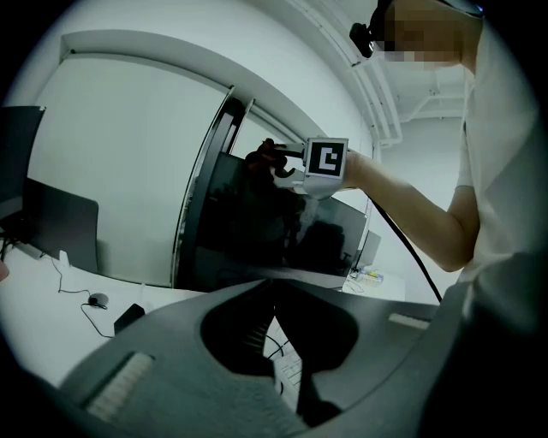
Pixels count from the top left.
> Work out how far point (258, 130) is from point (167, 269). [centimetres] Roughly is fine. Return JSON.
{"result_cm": 95}
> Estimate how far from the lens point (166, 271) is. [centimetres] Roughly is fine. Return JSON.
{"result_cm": 51}
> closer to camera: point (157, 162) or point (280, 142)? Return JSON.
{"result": "point (157, 162)"}
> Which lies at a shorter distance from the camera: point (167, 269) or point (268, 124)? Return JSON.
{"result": "point (167, 269)"}
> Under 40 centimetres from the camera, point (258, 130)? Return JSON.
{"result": false}
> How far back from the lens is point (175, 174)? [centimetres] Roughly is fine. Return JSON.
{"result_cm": 49}
